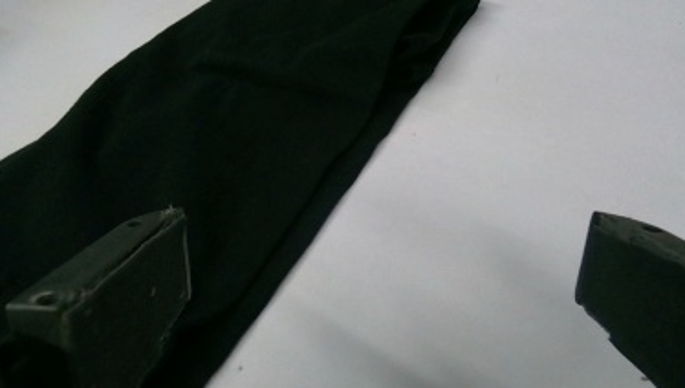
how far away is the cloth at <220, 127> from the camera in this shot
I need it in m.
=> Maybe 0.225 m.
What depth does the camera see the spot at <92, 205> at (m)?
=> Maybe 0.200 m.
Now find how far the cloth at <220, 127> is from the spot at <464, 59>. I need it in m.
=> They're about 0.147 m apart.
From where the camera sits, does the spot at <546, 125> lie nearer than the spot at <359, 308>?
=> Nope.
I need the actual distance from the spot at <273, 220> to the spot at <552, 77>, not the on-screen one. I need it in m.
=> Approximately 0.163 m.
